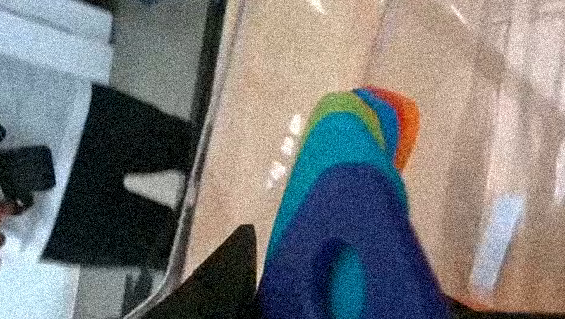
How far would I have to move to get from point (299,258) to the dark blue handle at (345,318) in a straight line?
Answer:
0.6 inches
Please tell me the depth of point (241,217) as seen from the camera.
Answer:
11.6 inches
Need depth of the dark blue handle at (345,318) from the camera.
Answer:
2.2 inches
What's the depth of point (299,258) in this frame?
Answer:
2.7 inches
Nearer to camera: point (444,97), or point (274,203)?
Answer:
Point (444,97)
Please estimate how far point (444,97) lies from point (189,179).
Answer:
9.4 inches
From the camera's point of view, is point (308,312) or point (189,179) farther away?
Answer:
Point (189,179)
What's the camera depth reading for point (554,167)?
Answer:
6.2 inches
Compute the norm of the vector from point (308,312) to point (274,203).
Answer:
8.1 inches
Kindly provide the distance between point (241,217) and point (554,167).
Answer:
7.7 inches
